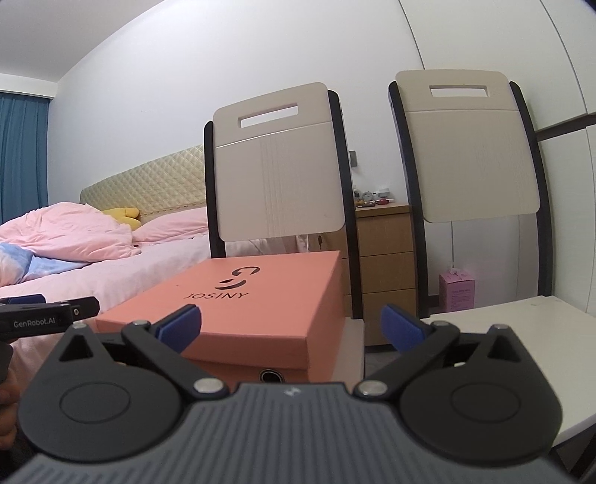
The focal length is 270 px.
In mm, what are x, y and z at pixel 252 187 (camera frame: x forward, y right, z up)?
(605, -80, 117)

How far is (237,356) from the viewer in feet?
0.797

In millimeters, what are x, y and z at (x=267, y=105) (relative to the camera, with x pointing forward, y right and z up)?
(589, -50, 312)

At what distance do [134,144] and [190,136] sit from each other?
51.1 cm

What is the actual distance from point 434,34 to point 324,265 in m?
1.556

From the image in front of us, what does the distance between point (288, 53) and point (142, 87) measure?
113.8cm

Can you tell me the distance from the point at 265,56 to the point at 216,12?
65.9 centimetres

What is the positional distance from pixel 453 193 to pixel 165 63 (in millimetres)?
2042

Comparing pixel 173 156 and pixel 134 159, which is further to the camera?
pixel 134 159

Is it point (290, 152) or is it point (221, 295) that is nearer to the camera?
point (221, 295)

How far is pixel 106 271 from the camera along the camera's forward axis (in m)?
0.449

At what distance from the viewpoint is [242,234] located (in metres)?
0.619

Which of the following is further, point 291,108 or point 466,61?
point 466,61

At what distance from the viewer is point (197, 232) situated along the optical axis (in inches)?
42.34

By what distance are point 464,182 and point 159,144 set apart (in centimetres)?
176.5

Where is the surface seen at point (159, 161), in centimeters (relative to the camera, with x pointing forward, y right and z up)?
(154.2, -79.7, 49.1)

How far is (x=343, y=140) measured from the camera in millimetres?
533

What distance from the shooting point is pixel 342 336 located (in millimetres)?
466

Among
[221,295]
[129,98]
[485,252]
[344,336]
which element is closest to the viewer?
[221,295]

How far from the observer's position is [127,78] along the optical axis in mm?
1678

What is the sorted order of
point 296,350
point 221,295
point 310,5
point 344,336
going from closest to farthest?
1. point 296,350
2. point 221,295
3. point 344,336
4. point 310,5

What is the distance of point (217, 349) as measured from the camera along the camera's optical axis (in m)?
0.247

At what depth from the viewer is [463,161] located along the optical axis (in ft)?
1.491
